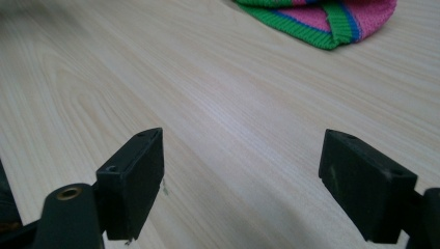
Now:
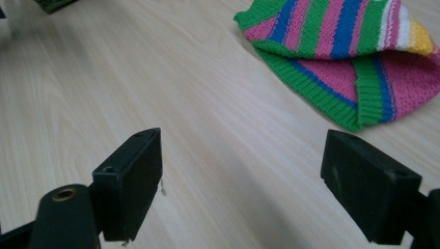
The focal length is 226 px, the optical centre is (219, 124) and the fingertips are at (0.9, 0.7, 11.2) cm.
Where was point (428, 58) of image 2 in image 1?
out of view
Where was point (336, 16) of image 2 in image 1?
out of view
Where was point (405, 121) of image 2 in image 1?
[369, 41]
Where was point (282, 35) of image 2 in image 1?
out of view
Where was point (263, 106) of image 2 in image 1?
[252, 42]
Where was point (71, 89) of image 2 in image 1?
[66, 47]
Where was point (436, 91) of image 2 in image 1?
[389, 14]
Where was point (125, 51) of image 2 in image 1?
[119, 17]
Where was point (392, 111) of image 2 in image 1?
[359, 31]
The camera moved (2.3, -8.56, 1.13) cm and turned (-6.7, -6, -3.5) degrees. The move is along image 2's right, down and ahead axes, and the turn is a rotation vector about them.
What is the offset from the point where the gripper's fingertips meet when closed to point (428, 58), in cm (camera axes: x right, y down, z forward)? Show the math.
In image 1: out of view, so can't triangulate
Estimated depth ≈ 16.8 cm
Right of the camera = (x - centre x) · depth / focal length = (428 - 219) · 16.8 / 226 = 15.5 cm
Down from the camera = (y - centre y) · depth / focal length = (58 - 124) · 16.8 / 226 = -4.9 cm
From the fingertips = (right, down, depth) - fingertips = (15.5, -4.9, 16.8) - (0.9, 0.7, 11.2) = (14.6, -5.6, 5.6) cm
If I closed now, would that point be between the fingertips? no
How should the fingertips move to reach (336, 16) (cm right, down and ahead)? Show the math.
In image 1: out of view, so can't triangulate
Estimated depth ≈ 20.1 cm
Right of the camera = (x - centre x) · depth / focal length = (336 - 219) · 20.1 / 226 = 10.4 cm
Down from the camera = (y - centre y) · depth / focal length = (16 - 124) · 20.1 / 226 = -9.6 cm
From the fingertips = (right, down, depth) - fingertips = (10.4, -9.6, 20.1) - (0.9, 0.7, 11.2) = (9.5, -10.3, 8.9) cm
If I closed now, would that point be between the fingertips? no
